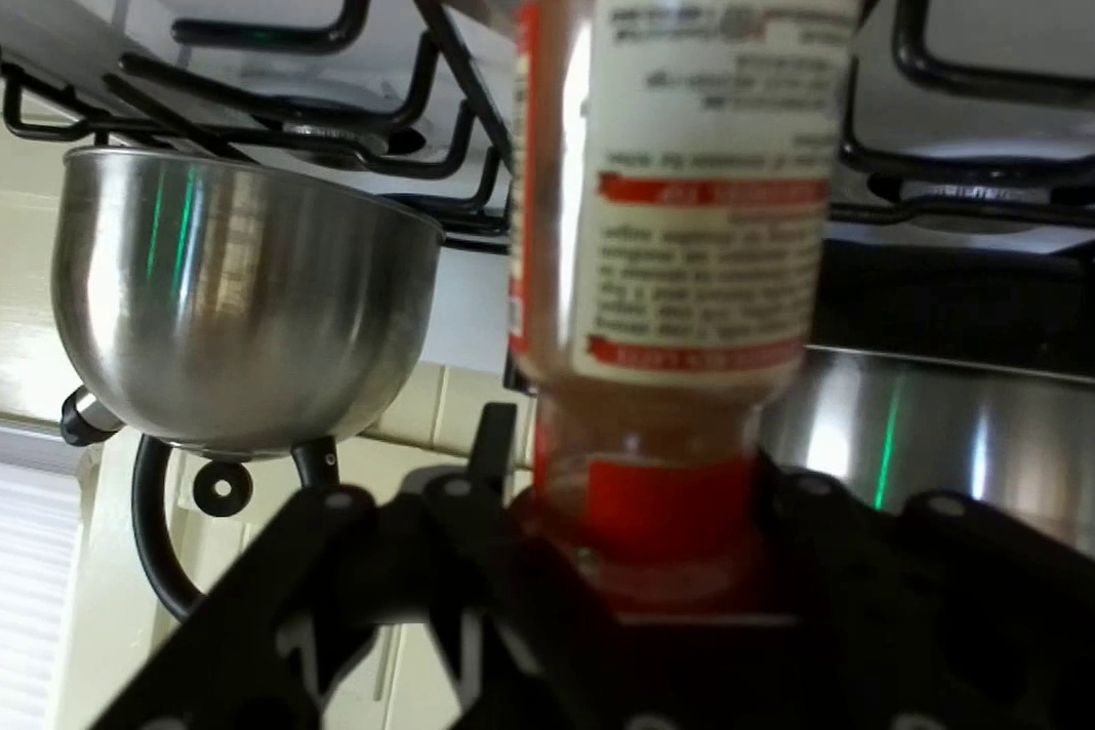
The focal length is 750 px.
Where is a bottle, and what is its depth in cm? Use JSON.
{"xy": [680, 103], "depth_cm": 9.2}
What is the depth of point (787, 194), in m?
0.097
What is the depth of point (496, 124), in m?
0.301
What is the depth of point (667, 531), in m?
0.111
